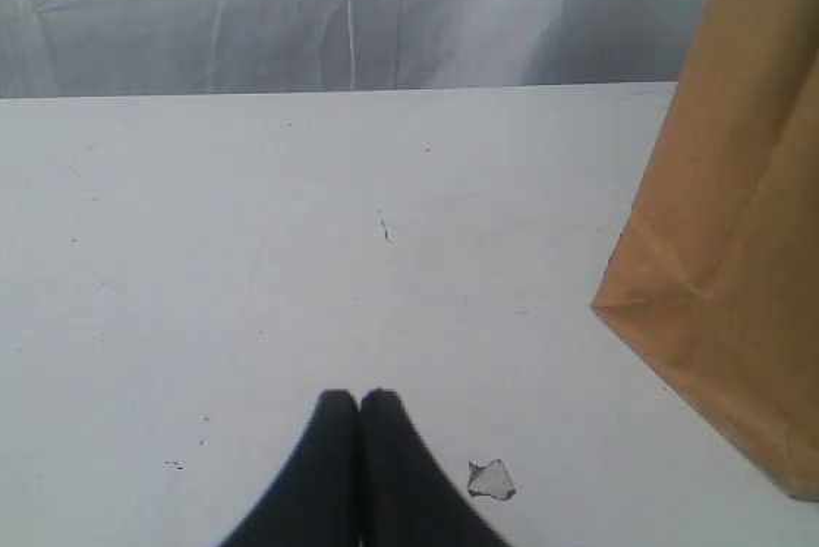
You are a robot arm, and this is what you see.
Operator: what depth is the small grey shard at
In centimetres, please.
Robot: 31.9
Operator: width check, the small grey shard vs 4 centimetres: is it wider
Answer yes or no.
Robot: No
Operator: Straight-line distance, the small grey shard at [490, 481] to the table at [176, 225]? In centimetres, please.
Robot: 28.3
